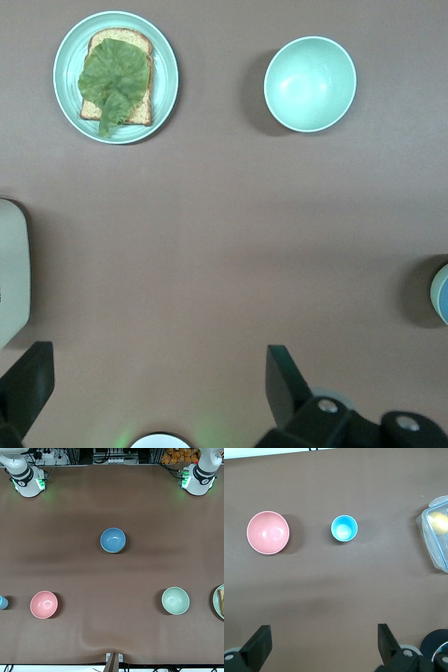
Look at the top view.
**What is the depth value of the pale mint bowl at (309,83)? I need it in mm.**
570 mm

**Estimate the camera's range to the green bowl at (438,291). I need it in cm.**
59.1 cm

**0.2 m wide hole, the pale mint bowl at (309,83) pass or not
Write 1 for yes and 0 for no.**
1

